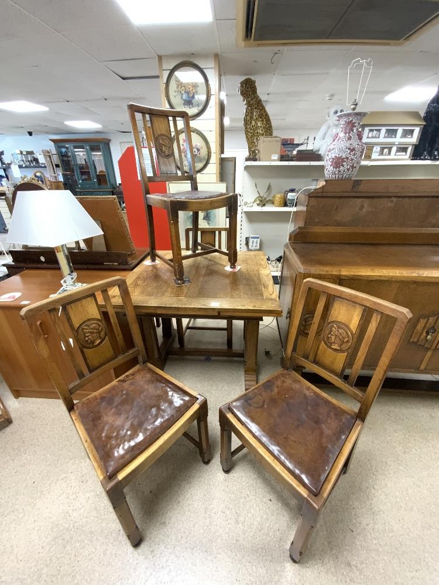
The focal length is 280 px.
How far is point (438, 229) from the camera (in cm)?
135.1
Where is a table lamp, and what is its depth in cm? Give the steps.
Pixel: (52, 226)
Endpoints: (21, 191), (82, 285)
Size in the image = √((82 - 21)² + (285 - 191)²) = 112 px
Physical size ≈ 43.9 cm
Depth = focal length · physical size / size in the image = 280 · 43.9 / 112 = 109.8 cm
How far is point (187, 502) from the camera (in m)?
1.066
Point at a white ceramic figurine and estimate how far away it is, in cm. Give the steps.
Pixel: (328, 130)
Endpoints: (318, 152), (339, 105)
Size in the image = √((339 - 318)² + (152 - 105)²) = 51 px
Physical size ≈ 32.1 cm
Depth = focal length · physical size / size in the image = 280 · 32.1 / 51 = 176.2 cm
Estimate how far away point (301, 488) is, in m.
0.809
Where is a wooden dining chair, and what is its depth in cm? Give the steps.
Pixel: (308, 412)
Endpoints: (290, 554), (357, 292)
Size in the image = √((357 - 290)² + (554 - 292)²) = 270 px
Physical size ≈ 91.8 cm
Depth = focal length · physical size / size in the image = 280 · 91.8 / 270 = 95.2 cm
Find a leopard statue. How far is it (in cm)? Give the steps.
Pixel: (253, 116)
Endpoints: (249, 77), (257, 159)
Size in the image = √((257 - 249)² + (159 - 77)²) = 82 px
Physical size ≈ 62.5 cm
Depth = focal length · physical size / size in the image = 280 · 62.5 / 82 = 213.4 cm
